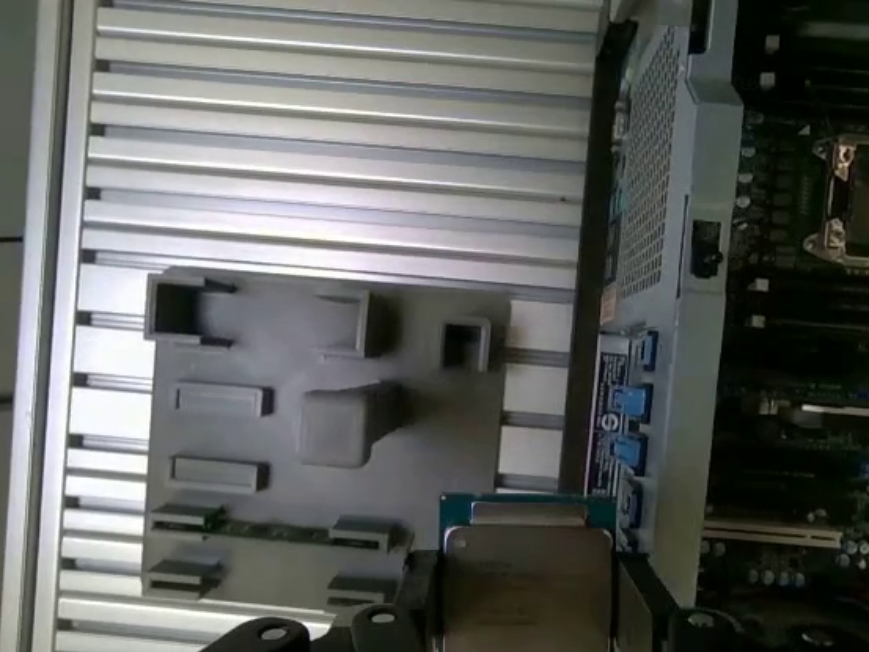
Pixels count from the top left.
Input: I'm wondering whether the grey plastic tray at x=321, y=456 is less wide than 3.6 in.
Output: no
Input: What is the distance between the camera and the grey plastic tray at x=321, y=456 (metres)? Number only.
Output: 0.247
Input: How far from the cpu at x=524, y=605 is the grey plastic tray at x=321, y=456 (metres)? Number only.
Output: 0.120
